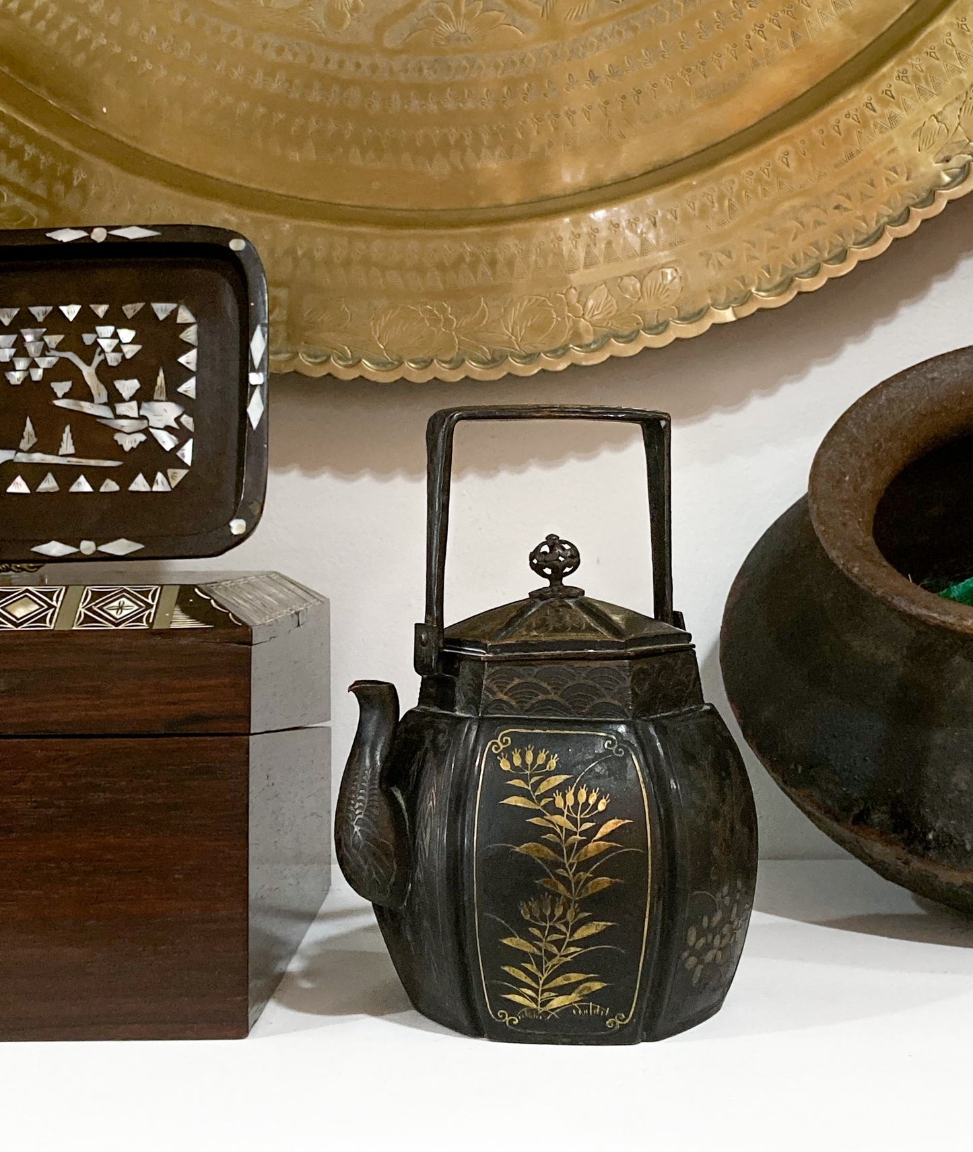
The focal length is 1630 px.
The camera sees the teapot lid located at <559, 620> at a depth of 60.8 centimetres.
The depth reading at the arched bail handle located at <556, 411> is 62.4 centimetres.
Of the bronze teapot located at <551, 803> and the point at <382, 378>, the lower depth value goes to the bronze teapot located at <551, 803>.
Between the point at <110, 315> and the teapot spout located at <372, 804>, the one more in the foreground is the teapot spout located at <372, 804>.
